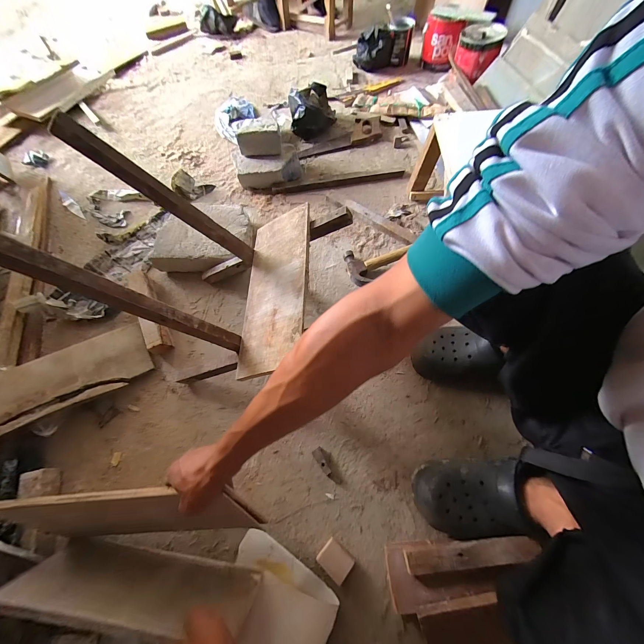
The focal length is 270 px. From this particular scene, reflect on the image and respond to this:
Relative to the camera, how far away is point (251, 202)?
0.88 m

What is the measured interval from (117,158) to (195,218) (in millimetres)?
132

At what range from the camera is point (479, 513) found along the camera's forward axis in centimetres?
44.9

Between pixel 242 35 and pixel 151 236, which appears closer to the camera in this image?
pixel 151 236

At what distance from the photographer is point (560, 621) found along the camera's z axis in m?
0.27

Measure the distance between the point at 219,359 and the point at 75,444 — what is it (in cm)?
37.0

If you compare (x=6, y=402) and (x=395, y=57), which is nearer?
(x=6, y=402)

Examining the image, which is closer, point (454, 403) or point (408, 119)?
point (454, 403)

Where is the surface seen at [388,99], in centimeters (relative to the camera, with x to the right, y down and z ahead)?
(26.2, -87.4, 107.9)

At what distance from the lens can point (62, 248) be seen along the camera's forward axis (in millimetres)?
835

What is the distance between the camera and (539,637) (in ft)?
0.89

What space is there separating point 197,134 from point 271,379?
1.14m

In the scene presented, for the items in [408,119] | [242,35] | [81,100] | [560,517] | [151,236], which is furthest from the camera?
[242,35]

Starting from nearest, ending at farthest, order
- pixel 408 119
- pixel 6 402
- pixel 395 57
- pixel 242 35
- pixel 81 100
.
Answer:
pixel 6 402
pixel 408 119
pixel 81 100
pixel 395 57
pixel 242 35

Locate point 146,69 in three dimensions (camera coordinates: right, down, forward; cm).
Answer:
(-83.6, -120.3, 131.0)

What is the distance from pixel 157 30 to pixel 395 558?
7.689 feet

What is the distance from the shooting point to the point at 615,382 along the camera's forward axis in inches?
9.90

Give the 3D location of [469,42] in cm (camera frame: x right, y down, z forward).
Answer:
(54.2, -102.9, 101.2)

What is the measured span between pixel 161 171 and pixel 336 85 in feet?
2.64

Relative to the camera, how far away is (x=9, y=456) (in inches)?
21.51

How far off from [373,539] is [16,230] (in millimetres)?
1313

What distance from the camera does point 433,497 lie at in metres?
0.45

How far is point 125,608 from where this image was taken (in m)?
0.38
